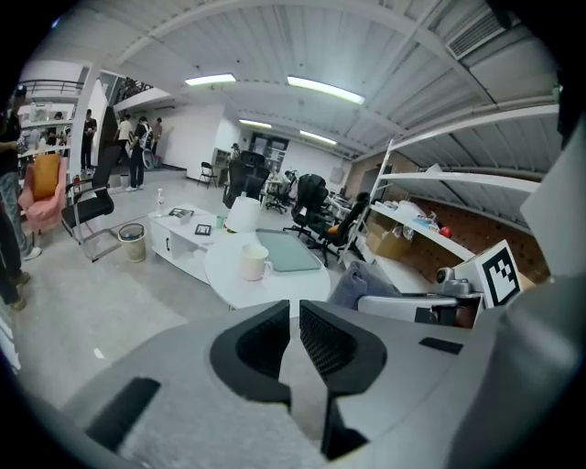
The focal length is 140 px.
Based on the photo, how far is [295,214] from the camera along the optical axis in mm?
2229

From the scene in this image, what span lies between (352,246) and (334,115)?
3.215 metres

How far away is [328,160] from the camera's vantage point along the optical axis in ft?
15.848

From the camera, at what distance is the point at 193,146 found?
10.758 feet

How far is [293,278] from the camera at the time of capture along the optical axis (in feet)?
1.553

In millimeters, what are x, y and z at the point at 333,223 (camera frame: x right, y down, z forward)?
(676, -151, 2215)

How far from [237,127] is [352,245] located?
512.2cm

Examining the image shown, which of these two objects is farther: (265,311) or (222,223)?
(222,223)

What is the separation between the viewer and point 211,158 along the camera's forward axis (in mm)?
3548

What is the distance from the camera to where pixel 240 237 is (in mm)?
616

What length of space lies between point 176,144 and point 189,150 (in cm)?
60.3

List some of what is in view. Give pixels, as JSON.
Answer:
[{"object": "ribbed ceiling", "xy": [274, 46]}]

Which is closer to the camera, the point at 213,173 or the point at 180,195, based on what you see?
the point at 180,195

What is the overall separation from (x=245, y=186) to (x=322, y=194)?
1080 mm

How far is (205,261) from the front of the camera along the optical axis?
0.408m

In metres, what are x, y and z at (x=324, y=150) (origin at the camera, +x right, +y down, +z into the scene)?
(1.211, -3.119, 4.714)

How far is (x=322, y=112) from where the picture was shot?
2755 millimetres

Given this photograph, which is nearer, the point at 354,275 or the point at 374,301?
the point at 374,301
